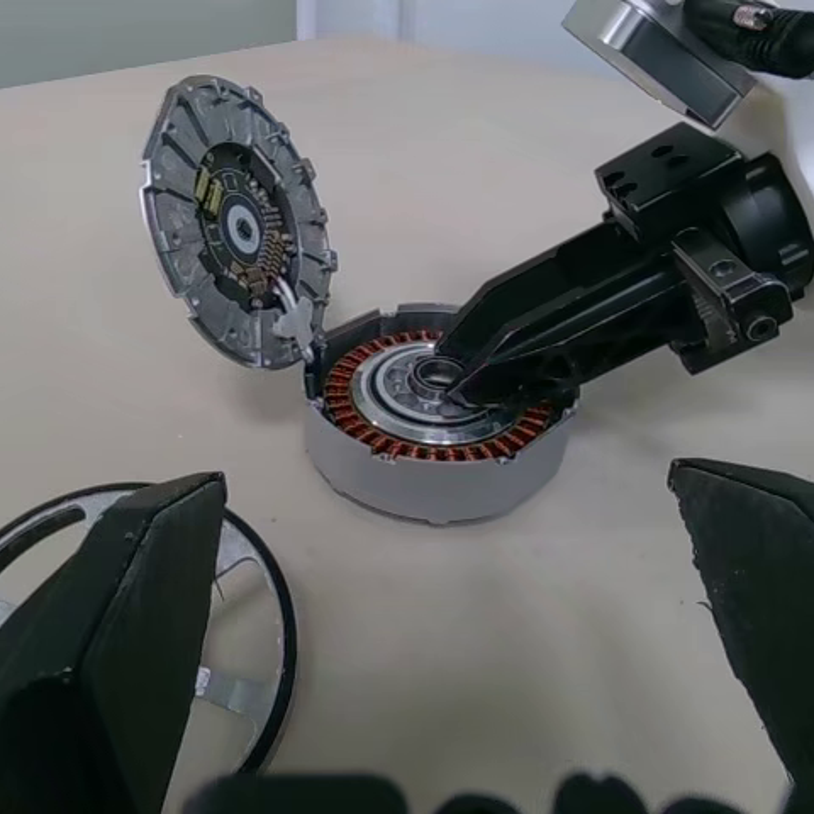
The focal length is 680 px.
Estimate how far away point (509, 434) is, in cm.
20.0
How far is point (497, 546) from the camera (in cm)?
20.4
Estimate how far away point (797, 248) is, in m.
0.170
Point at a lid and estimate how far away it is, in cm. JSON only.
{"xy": [234, 216], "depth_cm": 20.0}
